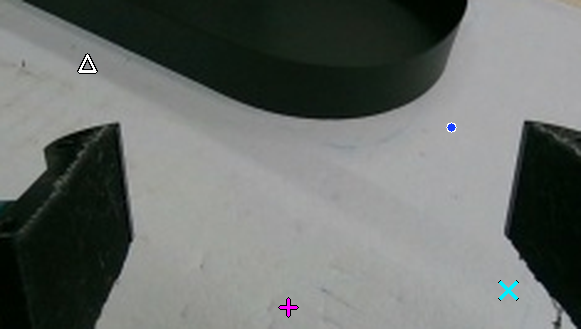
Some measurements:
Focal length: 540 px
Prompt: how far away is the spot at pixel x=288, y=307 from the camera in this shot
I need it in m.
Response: Roughly 0.176 m

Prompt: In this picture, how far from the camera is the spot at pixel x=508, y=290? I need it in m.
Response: Roughly 0.189 m

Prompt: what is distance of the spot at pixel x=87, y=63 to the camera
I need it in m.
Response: Roughly 0.255 m

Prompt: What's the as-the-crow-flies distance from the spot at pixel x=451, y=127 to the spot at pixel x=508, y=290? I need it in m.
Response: Roughly 0.086 m

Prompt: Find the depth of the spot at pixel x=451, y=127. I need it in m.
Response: Roughly 0.249 m

